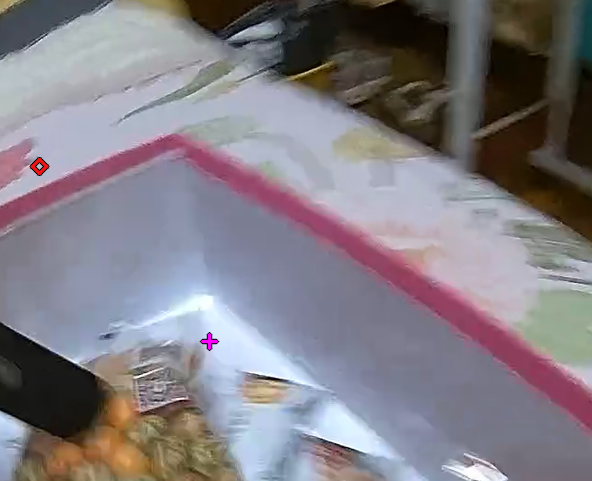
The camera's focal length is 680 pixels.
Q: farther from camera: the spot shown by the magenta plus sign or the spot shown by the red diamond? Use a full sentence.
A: Measured from the camera, the farther of the spot shown by the magenta plus sign and the spot shown by the red diamond is the spot shown by the red diamond.
